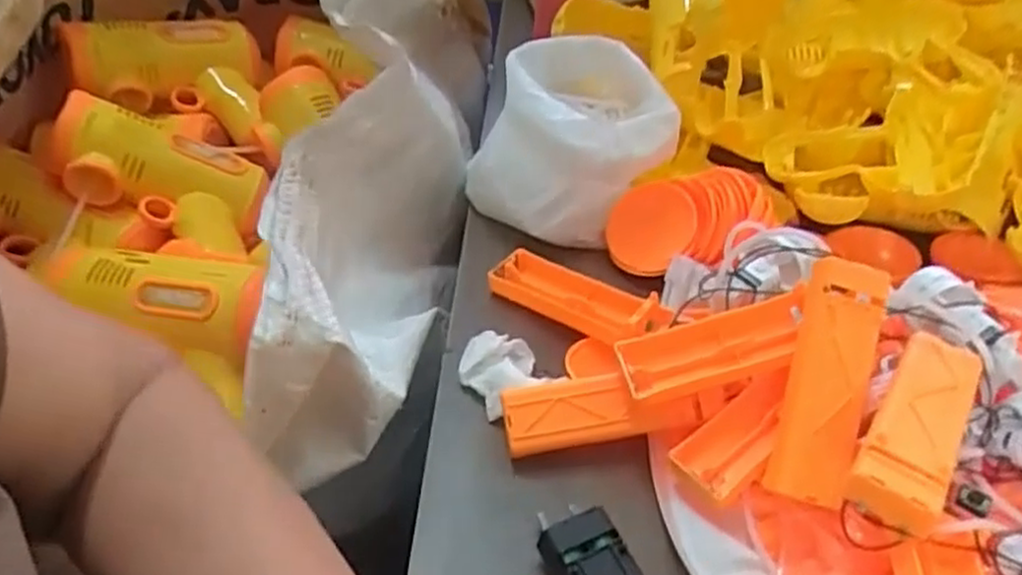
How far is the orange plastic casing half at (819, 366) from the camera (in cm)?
34.3
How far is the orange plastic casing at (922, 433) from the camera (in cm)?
32.2
